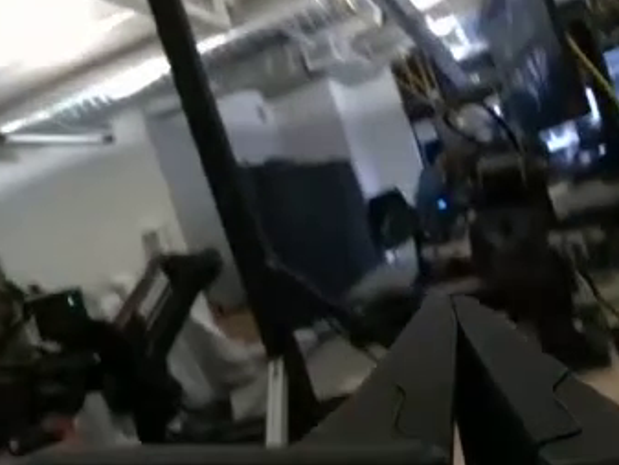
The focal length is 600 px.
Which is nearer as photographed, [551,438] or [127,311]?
[551,438]

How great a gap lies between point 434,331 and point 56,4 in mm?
4515

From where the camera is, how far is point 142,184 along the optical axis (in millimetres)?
4742

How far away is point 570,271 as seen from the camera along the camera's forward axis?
2.329ft

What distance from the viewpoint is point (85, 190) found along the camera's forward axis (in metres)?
4.807

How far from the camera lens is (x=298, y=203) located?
15.787 feet

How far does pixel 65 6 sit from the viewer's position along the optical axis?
4.093m

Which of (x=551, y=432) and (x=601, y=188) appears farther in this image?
(x=601, y=188)

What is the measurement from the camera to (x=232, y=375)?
5.747 ft

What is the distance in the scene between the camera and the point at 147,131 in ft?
15.546

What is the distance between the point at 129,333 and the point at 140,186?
3.982m

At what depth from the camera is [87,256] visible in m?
4.807

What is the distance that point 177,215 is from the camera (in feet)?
15.399

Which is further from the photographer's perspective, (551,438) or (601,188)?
(601,188)

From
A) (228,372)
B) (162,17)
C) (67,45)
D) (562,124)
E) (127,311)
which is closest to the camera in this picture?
(162,17)

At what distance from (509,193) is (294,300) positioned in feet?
1.218

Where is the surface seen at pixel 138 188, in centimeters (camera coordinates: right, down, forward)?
(-126.1, -33.6, 474.4)

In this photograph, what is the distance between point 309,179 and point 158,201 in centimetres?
114.4

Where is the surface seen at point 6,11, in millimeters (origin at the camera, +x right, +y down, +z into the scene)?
(-1846, -1366, 3963)

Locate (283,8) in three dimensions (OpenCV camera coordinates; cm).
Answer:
(-18.5, -171.9, 461.8)

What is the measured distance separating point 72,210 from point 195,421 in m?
4.184

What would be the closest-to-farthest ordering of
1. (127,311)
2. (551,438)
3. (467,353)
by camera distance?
(551,438)
(467,353)
(127,311)

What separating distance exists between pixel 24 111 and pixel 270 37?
191.8 cm
